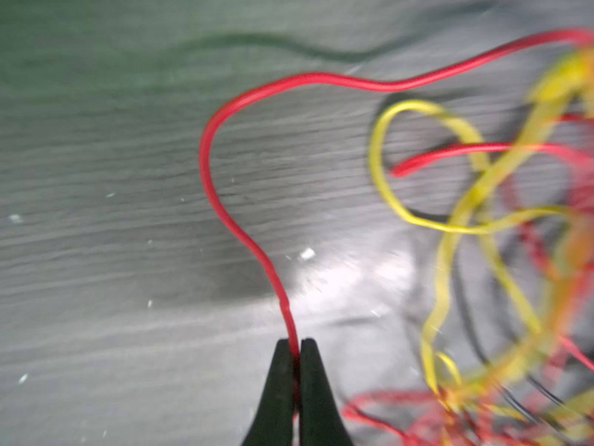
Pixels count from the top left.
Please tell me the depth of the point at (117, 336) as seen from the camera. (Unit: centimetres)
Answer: 11 cm.
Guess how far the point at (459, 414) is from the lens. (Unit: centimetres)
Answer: 15 cm.
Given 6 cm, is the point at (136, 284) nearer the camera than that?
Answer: No.
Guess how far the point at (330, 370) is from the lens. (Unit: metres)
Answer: 0.13 m.
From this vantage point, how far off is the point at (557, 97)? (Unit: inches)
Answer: 4 in.
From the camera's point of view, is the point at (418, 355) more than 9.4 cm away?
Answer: Yes.
